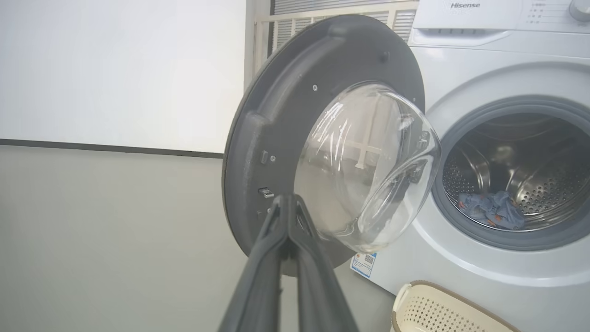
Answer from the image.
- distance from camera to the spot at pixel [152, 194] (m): 1.054
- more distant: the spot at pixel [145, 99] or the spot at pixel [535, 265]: spot at pixel [145, 99]
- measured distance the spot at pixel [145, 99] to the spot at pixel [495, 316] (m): 1.760
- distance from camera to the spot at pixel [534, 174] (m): 0.639
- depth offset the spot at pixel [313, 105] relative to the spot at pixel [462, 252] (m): -0.255
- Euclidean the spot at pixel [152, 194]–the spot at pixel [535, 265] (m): 1.329
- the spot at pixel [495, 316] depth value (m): 0.498
